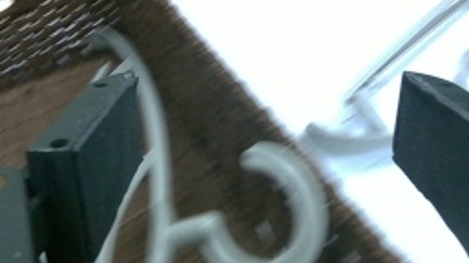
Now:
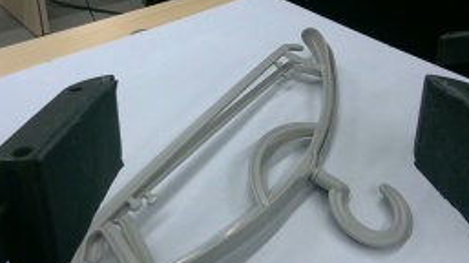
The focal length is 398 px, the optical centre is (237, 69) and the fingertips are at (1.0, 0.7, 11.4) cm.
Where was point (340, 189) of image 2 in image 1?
out of view
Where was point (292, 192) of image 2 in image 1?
out of view
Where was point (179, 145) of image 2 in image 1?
[401, 45]
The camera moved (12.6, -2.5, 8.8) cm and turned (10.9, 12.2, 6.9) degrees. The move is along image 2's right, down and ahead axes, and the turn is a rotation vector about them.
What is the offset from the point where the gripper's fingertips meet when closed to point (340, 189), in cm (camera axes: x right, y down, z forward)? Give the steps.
Match in image 1: out of view, so can't triangulate
Estimated depth ≈ 33.4 cm
Right of the camera = (x - centre x) · depth / focal length = (340 - 237) · 33.4 / 398 = 8.6 cm
Down from the camera = (y - centre y) · depth / focal length = (189 - 69) · 33.4 / 398 = 10.1 cm
From the fingertips = (right, down, depth) - fingertips = (8.6, 10.1, 33.4) - (1.0, 0.7, 11.4) = (7.6, 9.4, 22.0) cm
If I closed now, would that point be between the fingertips? no
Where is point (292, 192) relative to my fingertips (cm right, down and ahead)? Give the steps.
Match in image 1: out of view, so can't triangulate
Estimated depth ≈ 32.9 cm
Right of the camera = (x - centre x) · depth / focal length = (292 - 237) · 32.9 / 398 = 4.5 cm
Down from the camera = (y - centre y) · depth / focal length = (192 - 69) · 32.9 / 398 = 10.2 cm
From the fingertips = (right, down, depth) - fingertips = (4.5, 10.2, 32.9) - (1.0, 0.7, 11.4) = (3.5, 9.5, 21.5) cm
If I closed now, would that point be between the fingertips? no
